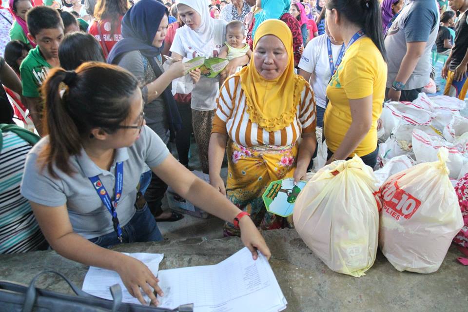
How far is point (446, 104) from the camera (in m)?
2.783
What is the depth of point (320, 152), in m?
2.471
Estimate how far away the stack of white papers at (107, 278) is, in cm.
105.3
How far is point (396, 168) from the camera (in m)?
2.023
